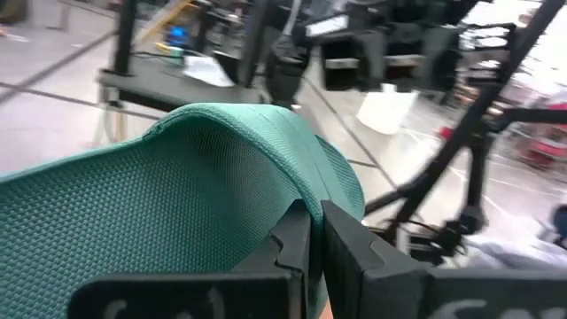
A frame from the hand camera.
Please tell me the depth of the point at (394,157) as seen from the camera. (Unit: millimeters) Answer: 3855 mm
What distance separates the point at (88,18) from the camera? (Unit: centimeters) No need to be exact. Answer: 436 cm
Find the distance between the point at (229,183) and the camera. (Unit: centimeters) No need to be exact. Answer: 13 cm
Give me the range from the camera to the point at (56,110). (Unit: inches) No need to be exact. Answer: 88 in
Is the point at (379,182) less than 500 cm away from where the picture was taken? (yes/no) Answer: yes
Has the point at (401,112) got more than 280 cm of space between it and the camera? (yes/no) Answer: yes
